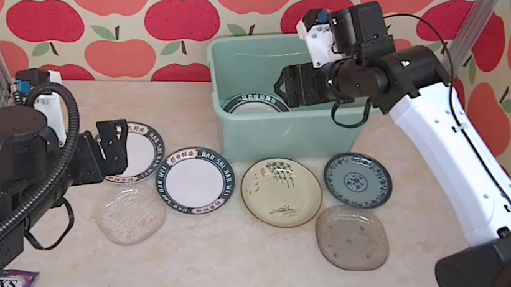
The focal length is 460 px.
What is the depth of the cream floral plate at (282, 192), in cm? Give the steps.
Opposite edges: (241, 192), (322, 192)
Actual size ≈ 17.8 cm
Size in pixels = 322 - 241 = 81 px
Depth = focal length · actual size / size in pixels = 460 · 17.8 / 81 = 101.1 cm
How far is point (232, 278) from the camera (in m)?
0.902
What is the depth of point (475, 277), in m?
0.483
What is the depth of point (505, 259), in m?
0.449
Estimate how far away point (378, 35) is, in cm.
59.8
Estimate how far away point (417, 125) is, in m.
0.531
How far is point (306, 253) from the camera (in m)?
0.930
